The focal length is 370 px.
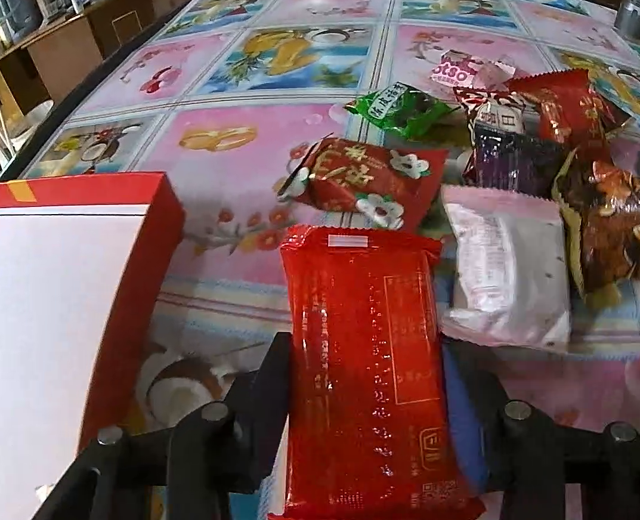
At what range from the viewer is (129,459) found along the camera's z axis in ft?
0.224

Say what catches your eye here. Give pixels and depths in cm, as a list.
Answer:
- open red box (163, 212): 15.1 cm
- flowered red packet (371, 183): 14.5 cm
- white-pink packet (509, 272): 11.3 cm
- brown-gold packet (610, 225): 11.2 cm
- long red snack packet (365, 380): 10.3 cm
- flowered tablecloth (240, 52): 28.4 cm

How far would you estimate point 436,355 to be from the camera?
0.345 ft

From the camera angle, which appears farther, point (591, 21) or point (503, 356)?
point (591, 21)

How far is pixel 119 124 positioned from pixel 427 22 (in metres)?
0.287

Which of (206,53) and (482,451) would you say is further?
(206,53)

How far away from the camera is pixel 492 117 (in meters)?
0.156

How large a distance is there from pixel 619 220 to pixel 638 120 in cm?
16.5

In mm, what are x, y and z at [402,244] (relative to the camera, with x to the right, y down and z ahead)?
(28, -5, 125)

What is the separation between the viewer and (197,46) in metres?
0.315

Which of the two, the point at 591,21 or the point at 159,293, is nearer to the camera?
the point at 159,293

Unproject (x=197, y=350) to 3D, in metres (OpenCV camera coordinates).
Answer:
(-0.049, 0.035, 0.136)

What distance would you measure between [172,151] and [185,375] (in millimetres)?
144

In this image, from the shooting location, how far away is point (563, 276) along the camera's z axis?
113 millimetres

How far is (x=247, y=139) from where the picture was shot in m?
0.205

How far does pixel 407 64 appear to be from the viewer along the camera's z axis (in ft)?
0.780

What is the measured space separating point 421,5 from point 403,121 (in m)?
0.264

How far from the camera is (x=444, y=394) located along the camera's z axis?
97mm
